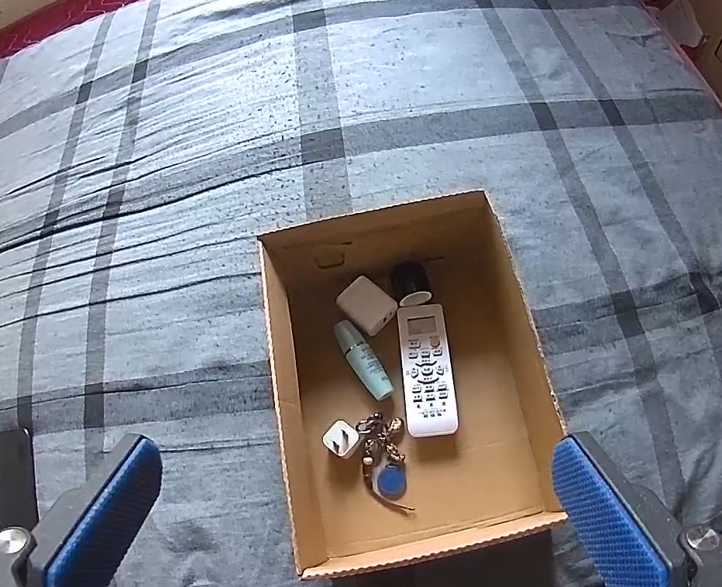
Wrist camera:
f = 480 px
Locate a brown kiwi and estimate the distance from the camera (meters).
I can't see the brown kiwi here.
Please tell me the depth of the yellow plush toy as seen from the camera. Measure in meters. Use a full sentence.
This photo doesn't show any yellow plush toy.
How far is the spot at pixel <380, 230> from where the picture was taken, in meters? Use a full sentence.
From the lens, the spot at pixel <380, 230> is about 0.451 metres away.
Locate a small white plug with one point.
<340, 437>
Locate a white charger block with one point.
<366, 303>
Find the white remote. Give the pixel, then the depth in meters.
<428, 371>, 0.451 metres
